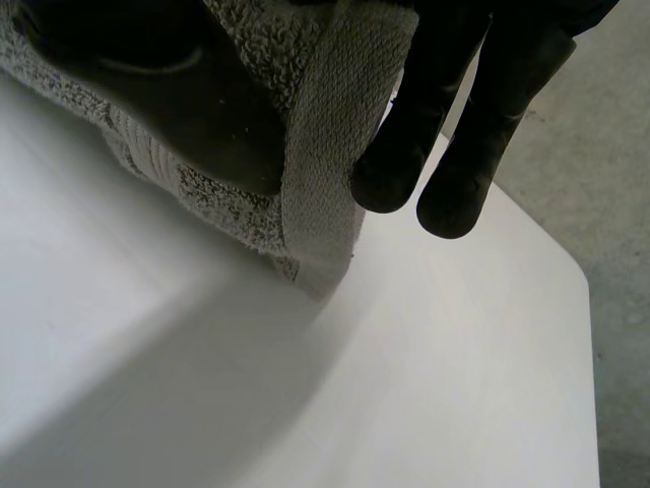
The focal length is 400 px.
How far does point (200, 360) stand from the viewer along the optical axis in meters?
0.21

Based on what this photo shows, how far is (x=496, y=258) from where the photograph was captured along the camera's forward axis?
467 mm

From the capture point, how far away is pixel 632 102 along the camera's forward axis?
51.3 cm

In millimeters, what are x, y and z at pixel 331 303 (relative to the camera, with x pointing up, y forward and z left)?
(-44, 283, -7)

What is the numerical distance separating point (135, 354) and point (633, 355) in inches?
29.88

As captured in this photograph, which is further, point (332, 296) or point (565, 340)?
point (565, 340)

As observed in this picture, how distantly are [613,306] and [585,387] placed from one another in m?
0.29

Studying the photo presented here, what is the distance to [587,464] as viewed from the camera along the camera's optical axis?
0.34 meters

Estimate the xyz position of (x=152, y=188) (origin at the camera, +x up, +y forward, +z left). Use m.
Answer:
(0.034, 0.264, 0.111)

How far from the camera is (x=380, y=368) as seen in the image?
270 millimetres

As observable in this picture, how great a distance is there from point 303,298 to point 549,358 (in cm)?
28.8

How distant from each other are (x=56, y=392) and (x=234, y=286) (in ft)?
0.35

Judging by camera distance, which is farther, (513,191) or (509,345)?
(513,191)

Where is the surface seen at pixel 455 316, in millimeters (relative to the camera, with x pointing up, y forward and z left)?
(-67, 354, -119)

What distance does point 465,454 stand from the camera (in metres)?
0.27

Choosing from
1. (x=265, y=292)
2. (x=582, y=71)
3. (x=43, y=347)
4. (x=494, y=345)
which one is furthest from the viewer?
(x=582, y=71)

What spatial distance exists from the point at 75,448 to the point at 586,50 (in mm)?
657

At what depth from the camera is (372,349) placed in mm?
278

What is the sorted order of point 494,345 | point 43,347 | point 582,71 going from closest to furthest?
point 43,347 < point 494,345 < point 582,71

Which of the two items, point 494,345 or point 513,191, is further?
point 513,191

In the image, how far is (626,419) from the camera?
69.5 centimetres

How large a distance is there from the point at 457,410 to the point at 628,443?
2.173ft

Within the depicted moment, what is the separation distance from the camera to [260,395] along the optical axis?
21.3cm
